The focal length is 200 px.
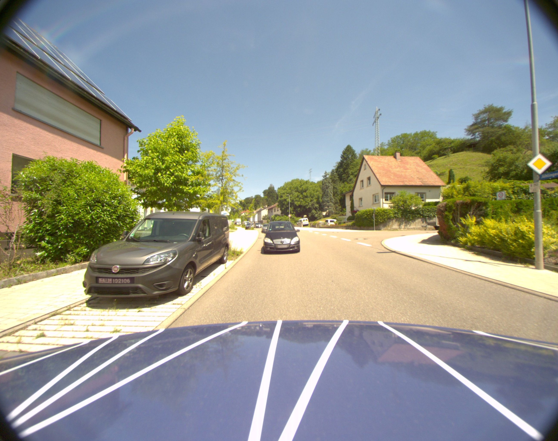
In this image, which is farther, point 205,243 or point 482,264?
point 482,264

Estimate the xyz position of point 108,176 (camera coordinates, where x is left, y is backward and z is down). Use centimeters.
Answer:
(636, -726, -169)

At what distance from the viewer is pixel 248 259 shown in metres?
8.82

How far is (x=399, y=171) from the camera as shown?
2769cm

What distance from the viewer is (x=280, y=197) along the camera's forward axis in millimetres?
58289

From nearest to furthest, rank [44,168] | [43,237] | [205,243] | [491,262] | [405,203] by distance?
[205,243]
[43,237]
[44,168]
[491,262]
[405,203]

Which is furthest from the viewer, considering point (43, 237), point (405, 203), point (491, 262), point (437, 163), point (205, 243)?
point (437, 163)

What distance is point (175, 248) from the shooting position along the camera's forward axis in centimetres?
436

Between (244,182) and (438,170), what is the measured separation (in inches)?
2169

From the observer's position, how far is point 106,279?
3232 millimetres

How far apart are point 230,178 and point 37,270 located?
618 cm

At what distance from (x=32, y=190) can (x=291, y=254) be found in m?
9.03

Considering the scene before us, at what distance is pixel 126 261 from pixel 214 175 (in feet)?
22.0

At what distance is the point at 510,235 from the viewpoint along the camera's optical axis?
626 cm

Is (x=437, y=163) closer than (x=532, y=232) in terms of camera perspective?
No

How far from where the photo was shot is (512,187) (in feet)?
74.1

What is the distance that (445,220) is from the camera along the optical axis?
9654mm

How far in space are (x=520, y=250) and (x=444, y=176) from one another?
4797 centimetres

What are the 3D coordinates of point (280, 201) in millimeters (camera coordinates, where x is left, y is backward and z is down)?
(-164, -58237, -6347)

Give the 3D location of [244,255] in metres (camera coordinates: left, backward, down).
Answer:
(1.79, -9.84, 1.66)

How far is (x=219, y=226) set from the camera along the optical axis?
656 cm

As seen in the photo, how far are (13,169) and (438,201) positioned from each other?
36275mm
